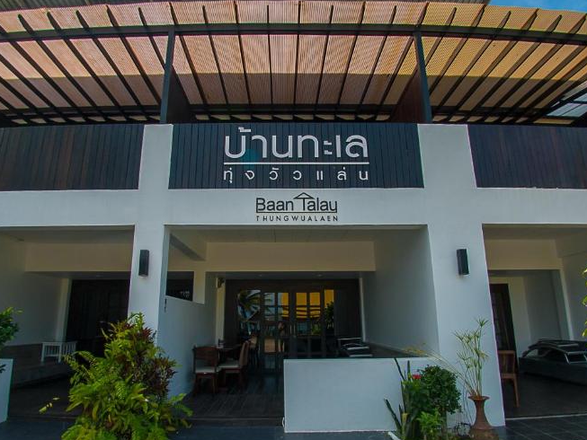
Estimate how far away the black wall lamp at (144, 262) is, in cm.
491.0
